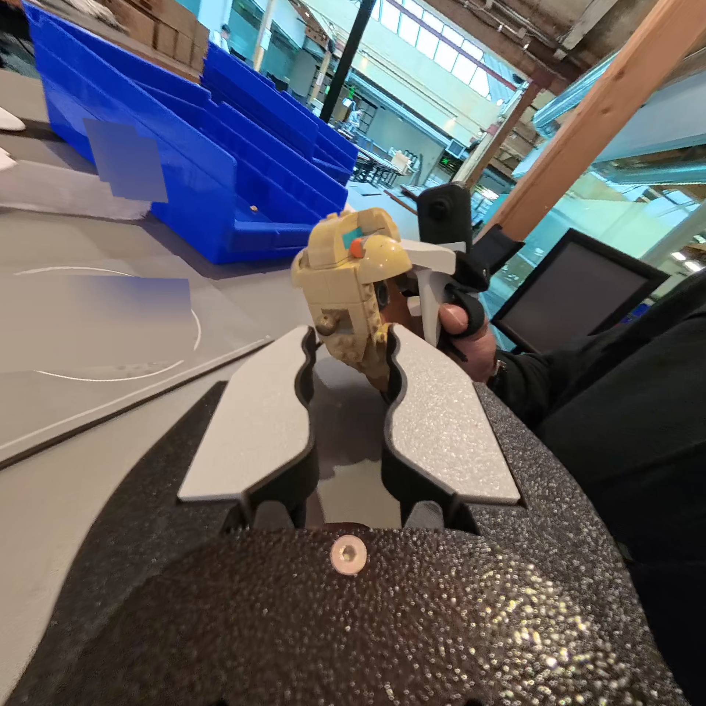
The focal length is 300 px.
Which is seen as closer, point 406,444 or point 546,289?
point 406,444

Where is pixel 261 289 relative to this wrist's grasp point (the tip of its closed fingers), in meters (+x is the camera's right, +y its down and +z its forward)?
(-0.096, -0.057, 0.171)

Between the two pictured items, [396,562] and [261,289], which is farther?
[261,289]

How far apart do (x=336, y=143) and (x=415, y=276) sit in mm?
718

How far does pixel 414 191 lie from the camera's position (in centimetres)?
457.6

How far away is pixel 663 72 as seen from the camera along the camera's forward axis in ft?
3.716

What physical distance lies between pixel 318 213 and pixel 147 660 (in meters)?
0.465

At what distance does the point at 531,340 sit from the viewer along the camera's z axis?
2.725 ft

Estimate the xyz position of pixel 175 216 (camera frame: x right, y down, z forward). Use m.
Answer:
(-0.178, -0.137, 0.296)

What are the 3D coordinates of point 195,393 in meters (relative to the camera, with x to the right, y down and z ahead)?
(-0.100, 0.026, 0.187)

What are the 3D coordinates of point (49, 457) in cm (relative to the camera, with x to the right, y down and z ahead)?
(-13.3, 4.6, 13.0)

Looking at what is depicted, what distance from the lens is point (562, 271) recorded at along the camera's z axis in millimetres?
785

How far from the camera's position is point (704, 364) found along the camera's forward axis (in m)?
0.201

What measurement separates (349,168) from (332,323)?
2.410ft

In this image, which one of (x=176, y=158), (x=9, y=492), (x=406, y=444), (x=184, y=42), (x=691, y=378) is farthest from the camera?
(x=184, y=42)

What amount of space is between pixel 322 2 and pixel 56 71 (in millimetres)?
7235

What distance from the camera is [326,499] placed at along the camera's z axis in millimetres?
180

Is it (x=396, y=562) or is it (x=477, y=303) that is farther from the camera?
(x=477, y=303)

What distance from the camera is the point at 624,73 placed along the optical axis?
1.151 meters

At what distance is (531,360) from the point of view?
0.363 meters

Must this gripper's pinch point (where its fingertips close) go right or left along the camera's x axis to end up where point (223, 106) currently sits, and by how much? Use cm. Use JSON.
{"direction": "left", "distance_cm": 19.4}

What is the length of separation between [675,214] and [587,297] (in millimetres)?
4178

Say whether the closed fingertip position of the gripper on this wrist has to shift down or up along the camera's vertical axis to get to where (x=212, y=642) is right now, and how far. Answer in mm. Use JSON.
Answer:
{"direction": "down", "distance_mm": 50}

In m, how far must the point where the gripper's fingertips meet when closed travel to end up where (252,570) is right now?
0.107

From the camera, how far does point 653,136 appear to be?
10.360 feet

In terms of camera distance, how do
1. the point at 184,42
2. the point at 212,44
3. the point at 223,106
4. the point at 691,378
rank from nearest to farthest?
the point at 691,378
the point at 223,106
the point at 212,44
the point at 184,42

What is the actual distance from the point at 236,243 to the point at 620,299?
842 millimetres
